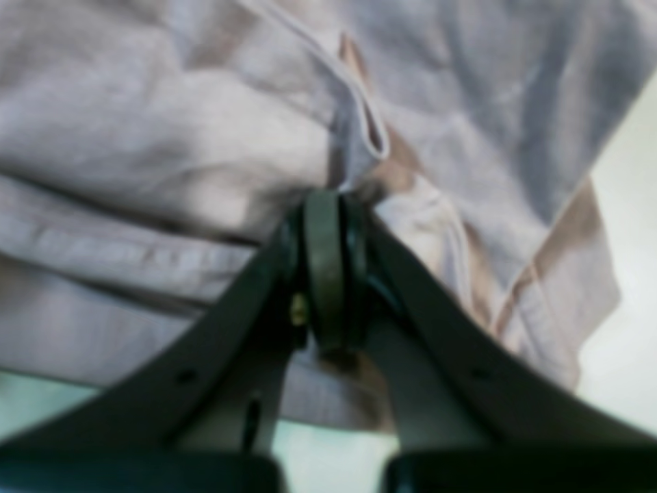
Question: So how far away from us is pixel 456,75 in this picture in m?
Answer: about 0.109 metres

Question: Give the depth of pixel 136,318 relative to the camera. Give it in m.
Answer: about 0.121 metres

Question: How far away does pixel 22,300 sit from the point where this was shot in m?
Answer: about 0.124 metres

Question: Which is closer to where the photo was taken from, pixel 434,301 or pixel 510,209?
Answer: pixel 434,301

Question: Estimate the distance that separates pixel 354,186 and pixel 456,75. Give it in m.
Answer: about 0.044 metres

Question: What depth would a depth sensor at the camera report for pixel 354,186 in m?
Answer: about 0.111 metres

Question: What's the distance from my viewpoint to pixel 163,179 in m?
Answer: about 0.114 metres

